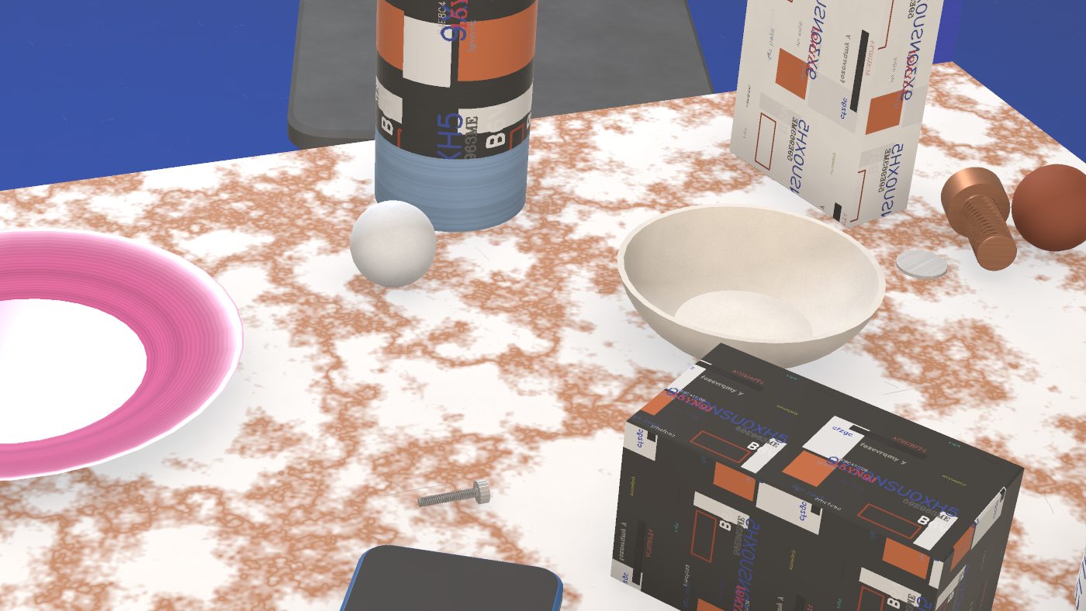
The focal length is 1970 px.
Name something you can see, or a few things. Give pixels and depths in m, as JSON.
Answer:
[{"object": "ball", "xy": [392, 243], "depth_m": 0.886}, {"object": "bolt", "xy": [980, 215], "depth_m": 0.953}]

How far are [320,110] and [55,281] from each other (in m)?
1.092

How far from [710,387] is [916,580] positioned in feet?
0.365

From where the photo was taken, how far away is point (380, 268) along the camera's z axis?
2.921 ft

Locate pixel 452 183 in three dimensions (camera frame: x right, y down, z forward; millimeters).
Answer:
(-43, -58, 943)

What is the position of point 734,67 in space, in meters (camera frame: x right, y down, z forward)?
(0.309, -0.386, 3.188)

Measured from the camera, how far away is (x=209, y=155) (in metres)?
2.833

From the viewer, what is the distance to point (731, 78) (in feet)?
10.336

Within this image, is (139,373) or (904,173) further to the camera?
(904,173)

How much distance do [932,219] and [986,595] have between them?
0.320 metres

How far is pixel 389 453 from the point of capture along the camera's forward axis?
803 mm

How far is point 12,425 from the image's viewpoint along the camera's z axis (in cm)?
79.8

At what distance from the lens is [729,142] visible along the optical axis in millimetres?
1056

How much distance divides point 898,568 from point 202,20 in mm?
2707

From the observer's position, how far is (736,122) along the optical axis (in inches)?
40.71

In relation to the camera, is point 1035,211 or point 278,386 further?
point 1035,211

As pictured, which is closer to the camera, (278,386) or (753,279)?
(278,386)

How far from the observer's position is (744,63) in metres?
1.016
